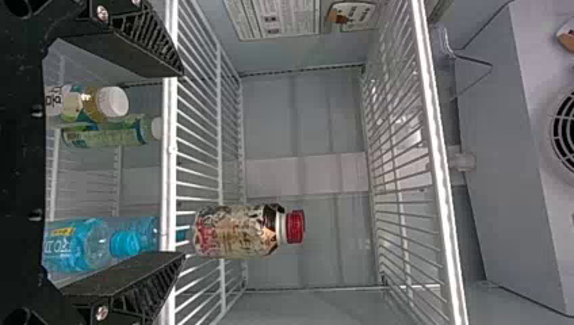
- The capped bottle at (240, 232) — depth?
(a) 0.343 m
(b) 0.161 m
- a
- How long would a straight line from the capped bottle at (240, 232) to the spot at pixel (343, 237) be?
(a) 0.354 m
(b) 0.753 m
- a
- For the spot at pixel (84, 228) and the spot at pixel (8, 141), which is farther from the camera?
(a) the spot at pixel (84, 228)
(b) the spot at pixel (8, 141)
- a
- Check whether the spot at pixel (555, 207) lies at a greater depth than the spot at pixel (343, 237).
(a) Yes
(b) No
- b
